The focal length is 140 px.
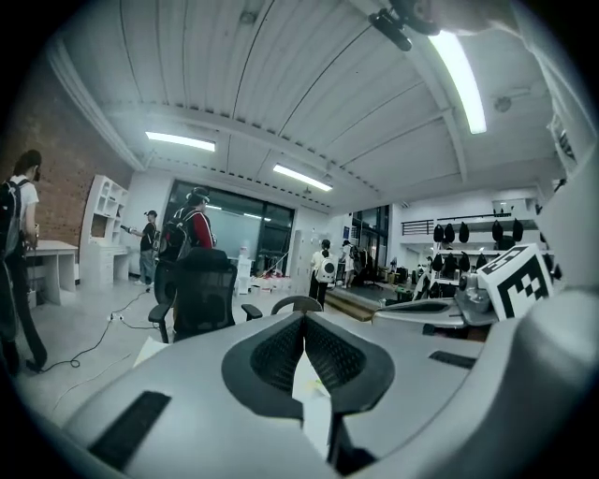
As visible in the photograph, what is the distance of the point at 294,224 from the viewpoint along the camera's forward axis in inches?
163.36

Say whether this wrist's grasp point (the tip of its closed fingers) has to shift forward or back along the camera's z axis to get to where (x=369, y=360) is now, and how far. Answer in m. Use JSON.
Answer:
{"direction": "back", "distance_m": 0.061}

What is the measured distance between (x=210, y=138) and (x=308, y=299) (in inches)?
119.01

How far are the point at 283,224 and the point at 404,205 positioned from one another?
15.338ft

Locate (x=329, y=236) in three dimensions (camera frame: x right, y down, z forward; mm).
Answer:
(860, -175, 4295)

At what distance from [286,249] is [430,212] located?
5084 mm

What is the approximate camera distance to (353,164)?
2337mm

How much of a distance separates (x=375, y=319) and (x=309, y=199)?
169.18 inches

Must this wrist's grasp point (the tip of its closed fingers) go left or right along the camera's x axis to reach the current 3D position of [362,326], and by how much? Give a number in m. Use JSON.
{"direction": "right", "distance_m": 0.031}

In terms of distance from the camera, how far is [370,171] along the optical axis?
2.436m

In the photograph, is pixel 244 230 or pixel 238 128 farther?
pixel 244 230

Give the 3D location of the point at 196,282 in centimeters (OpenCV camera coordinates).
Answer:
(-81.3, 30.9, 91.8)

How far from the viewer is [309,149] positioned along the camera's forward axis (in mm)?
2144

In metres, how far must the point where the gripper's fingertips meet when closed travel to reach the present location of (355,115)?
2.159

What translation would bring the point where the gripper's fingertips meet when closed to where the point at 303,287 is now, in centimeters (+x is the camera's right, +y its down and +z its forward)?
(3.9, 117.5, 357.3)

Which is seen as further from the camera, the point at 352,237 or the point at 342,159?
the point at 352,237

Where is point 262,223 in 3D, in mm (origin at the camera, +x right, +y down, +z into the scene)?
(-1120, -536, 3917)

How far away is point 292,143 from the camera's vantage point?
6.597ft

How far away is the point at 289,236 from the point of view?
4.300m

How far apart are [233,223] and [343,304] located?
11.247 ft

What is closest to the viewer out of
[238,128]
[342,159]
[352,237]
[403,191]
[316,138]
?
[238,128]

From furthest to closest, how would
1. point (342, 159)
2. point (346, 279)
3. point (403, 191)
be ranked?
point (346, 279) > point (403, 191) > point (342, 159)

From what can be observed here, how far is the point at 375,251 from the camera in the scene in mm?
4861

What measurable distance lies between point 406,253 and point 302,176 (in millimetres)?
4880

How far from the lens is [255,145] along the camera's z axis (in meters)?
2.133

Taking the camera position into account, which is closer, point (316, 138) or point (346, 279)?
point (316, 138)

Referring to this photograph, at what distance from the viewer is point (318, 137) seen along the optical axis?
6.052 ft
